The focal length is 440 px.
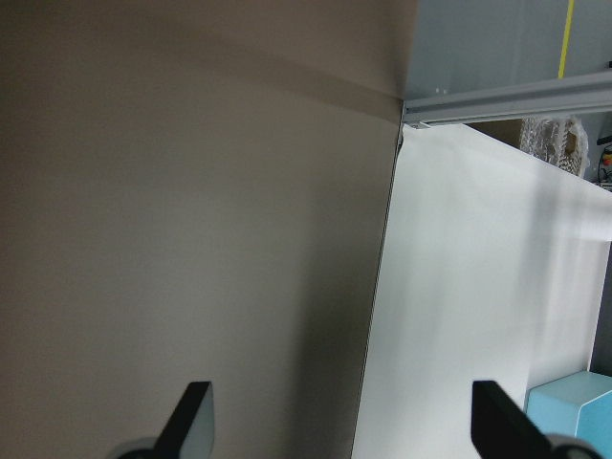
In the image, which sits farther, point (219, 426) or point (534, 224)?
point (534, 224)

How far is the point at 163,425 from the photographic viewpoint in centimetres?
42.2

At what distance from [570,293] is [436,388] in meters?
0.519

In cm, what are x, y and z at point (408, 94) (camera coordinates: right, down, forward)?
(14.1, -18.6, 61.4)

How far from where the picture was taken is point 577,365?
108.1cm

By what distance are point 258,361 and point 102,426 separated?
0.162 metres

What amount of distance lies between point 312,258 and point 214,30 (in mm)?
265

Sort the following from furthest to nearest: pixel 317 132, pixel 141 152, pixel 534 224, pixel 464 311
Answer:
1. pixel 534 224
2. pixel 464 311
3. pixel 317 132
4. pixel 141 152

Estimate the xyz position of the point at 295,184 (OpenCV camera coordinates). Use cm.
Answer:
(-1.3, -5.0, 50.1)

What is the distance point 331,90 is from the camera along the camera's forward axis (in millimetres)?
527

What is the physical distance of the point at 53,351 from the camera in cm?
35.9

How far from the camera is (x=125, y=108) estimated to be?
15.15 inches

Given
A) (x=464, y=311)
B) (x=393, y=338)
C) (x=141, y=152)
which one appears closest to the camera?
(x=141, y=152)

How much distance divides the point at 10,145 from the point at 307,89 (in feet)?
0.981

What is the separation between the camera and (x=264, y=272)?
482 mm

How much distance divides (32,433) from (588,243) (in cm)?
116.1

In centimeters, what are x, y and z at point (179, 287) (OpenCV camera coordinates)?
(-12.2, 5.7, 42.3)

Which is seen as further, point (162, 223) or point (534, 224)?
point (534, 224)

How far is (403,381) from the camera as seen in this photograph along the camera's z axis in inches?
25.84

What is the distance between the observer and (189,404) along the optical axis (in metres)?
0.122

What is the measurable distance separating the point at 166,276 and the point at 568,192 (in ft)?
2.978

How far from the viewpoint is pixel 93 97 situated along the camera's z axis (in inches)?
14.53

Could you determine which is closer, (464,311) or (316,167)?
(316,167)
